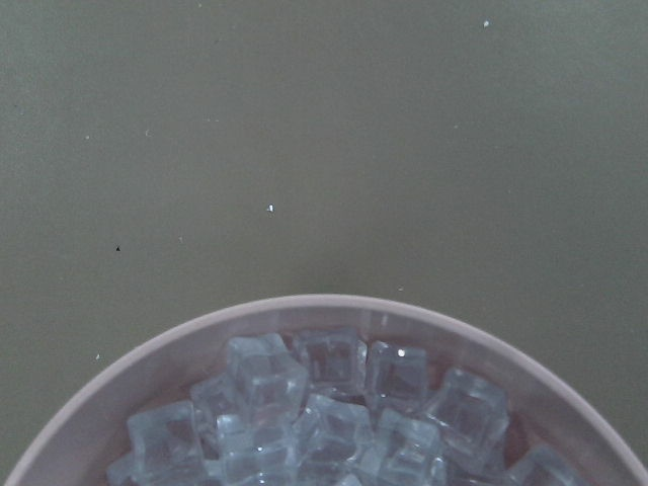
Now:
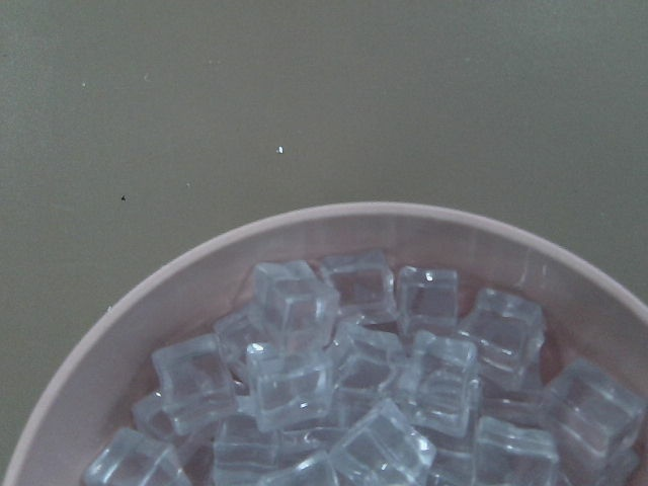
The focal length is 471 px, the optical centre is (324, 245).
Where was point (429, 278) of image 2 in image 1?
[401, 354]
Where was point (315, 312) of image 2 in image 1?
[284, 388]
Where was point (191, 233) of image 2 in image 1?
[181, 285]
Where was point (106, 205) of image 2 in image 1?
[101, 254]
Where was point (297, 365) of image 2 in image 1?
[264, 439]
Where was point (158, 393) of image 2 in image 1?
[131, 457]
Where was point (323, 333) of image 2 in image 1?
[292, 407]
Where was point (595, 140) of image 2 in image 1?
[577, 212]
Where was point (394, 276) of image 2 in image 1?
[367, 349]
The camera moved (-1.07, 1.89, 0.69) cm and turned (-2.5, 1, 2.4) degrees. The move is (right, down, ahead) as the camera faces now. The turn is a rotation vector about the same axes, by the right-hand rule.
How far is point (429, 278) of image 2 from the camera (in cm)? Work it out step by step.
Match in image 1: (401, 354)
Lens distortion: small
With the camera's turn undone = (401, 354) rotated by (2.5, -1, -2.4) degrees = (396, 329)
Shift in y = 329 - 278 = 51 px
Pixels from centre = 329 - 245 = 84 px
Depth = (focal length × move down - pixels from centre × move ahead) / shift = (471 × 1.89 - 84 × 0.69) / 51 = (890.19 - 57.96) / 51 = 832.23 / 51 = 16.3 cm
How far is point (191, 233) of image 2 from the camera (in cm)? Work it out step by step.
Match in image 1: (181, 285)
Lens distortion: small
With the camera's turn undone = (181, 285) rotated by (2.5, -1, -2.4) degrees = (174, 271)
Shift in y = 271 - 233 = 38 px
Pixels from centre = 271 - 245 = 26 px
Depth = (focal length × move down - pixels from centre × move ahead) / shift = (471 × 1.89 - 26 × 0.69) / 38 = (890.19 - 17.94) / 38 = 872.25 / 38 = 23.0 cm
